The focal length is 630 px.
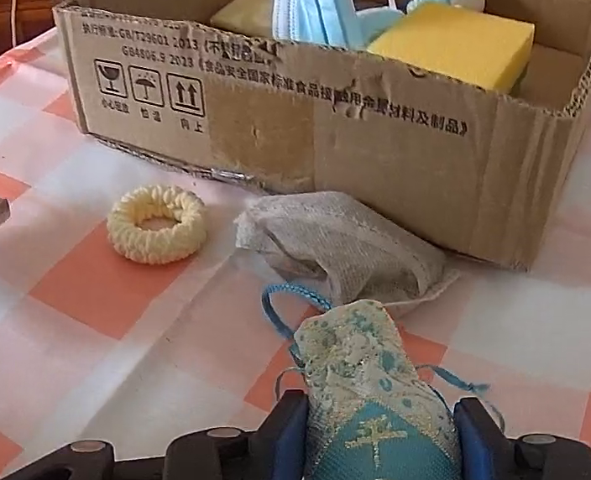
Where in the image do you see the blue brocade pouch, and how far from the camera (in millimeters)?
(376,445), 122 millimeters

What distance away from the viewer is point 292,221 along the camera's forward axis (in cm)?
23.7

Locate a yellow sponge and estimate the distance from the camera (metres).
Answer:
(456, 42), 0.300 metres

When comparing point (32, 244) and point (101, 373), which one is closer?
point (101, 373)

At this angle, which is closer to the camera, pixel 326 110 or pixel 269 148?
pixel 326 110

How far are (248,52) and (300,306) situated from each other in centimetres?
10.1

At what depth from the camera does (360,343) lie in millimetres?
144

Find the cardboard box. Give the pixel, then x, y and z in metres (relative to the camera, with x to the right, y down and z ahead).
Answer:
(321,109), at (0.009, -0.050, 0.237)

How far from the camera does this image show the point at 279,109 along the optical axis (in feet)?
0.813

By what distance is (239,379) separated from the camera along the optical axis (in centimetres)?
21.1

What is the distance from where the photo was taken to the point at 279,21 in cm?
32.9

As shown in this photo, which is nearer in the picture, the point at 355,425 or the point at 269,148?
the point at 355,425

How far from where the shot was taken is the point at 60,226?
275mm

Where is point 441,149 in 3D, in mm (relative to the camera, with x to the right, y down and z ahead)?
(52, -33, 221)

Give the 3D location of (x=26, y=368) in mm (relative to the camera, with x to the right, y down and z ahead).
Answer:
(-101, 46, 215)

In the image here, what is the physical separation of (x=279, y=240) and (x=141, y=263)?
63 mm

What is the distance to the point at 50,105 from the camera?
1.176 ft

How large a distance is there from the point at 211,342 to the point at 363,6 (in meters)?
0.314

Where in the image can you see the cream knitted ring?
(155, 222)

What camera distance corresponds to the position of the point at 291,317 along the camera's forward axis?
233mm
